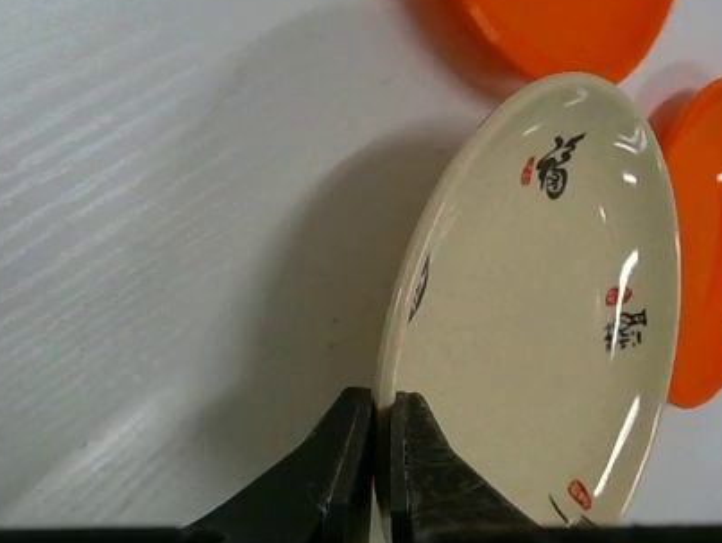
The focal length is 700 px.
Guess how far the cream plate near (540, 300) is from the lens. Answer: It's about 20 centimetres away.
